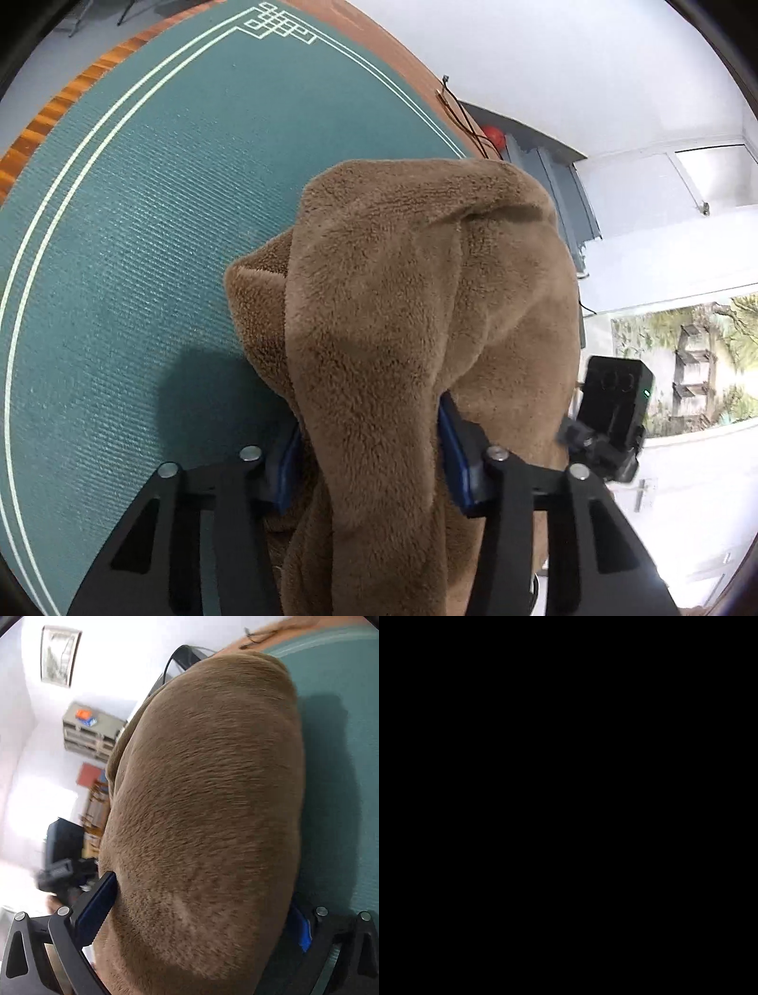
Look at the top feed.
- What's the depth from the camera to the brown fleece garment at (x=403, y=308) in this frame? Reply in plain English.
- The brown fleece garment at (x=403, y=308) appears at a camera distance of 9.4 centimetres.
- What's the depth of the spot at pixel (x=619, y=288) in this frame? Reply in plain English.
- The spot at pixel (x=619, y=288) appears at a camera distance of 121.1 centimetres.
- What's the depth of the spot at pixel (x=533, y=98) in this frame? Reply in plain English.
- The spot at pixel (x=533, y=98) appears at a camera distance of 120.4 centimetres.
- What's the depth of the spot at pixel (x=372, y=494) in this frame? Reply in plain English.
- The spot at pixel (x=372, y=494) appears at a camera distance of 7.8 centimetres.
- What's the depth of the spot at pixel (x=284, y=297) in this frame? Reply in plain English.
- The spot at pixel (x=284, y=297) appears at a camera distance of 9.8 centimetres.
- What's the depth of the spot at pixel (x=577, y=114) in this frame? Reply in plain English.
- The spot at pixel (x=577, y=114) appears at a camera distance of 118.8 centimetres.
